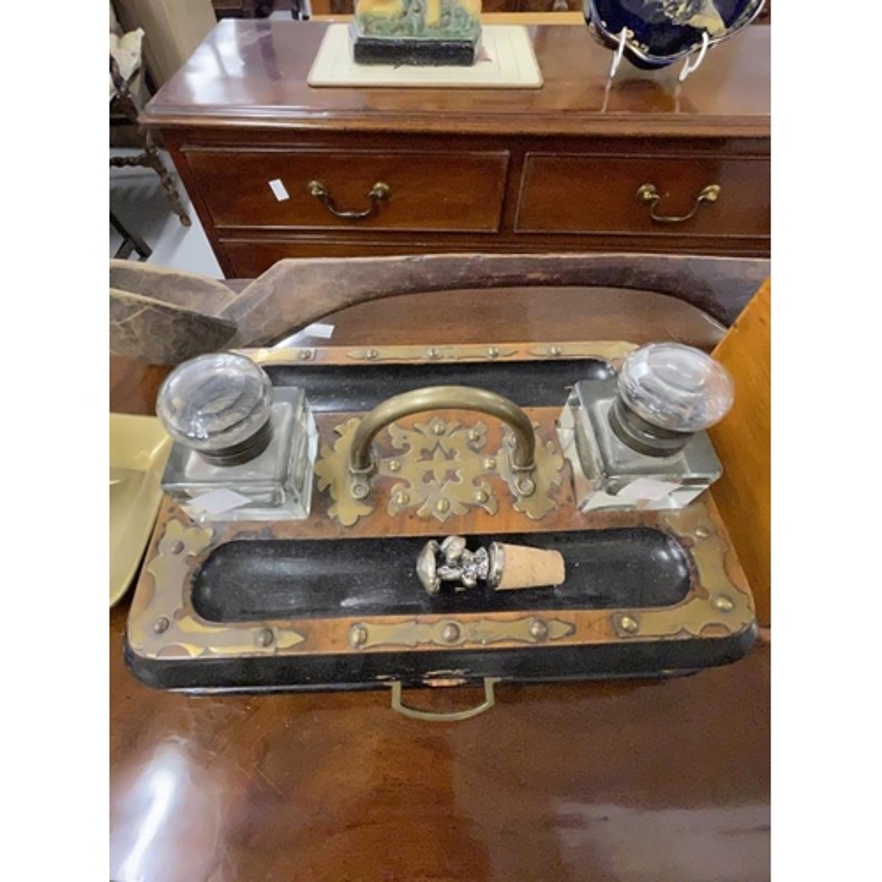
Need depth of the cork stopper from the camera. Tell me briefly.
About 369 mm.
Farther one, the spot at pixel (129,320) or the spot at pixel (193,655)? Tell me briefly.
It's the spot at pixel (129,320).
The spot at pixel (143,387) vs the spot at pixel (669,722), which is nearer the lens? Tell me briefly.
Looks like the spot at pixel (669,722).
Calculate the distance from the cork stopper at (526,567) to the spot at pixel (669,722). Tell me briefly.
Somewhere around 124 mm.
